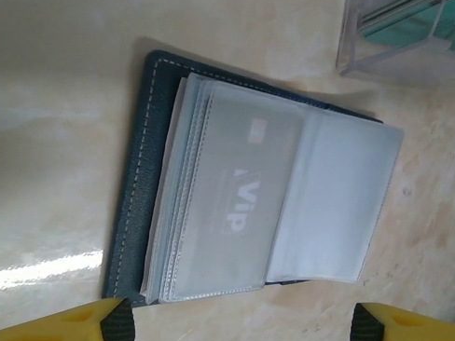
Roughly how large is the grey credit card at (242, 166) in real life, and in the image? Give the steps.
Actual span ~ 9.3 cm
Endpoints: (212, 293), (261, 93)
Apparent span = sqrt((261 - 212)**2 + (293 - 93)**2) = 206 px
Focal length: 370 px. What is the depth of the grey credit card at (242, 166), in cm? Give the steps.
Depth = focal length * actual span / apparent span = 370 * 9.3 / 206 = 16.7 cm
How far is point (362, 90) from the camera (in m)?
0.215
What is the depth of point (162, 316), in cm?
17.1
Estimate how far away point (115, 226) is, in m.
0.141
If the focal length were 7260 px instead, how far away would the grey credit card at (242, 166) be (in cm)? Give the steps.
Depth = focal length * actual span / apparent span = 7260 * 9.3 / 206 = 327.8 cm
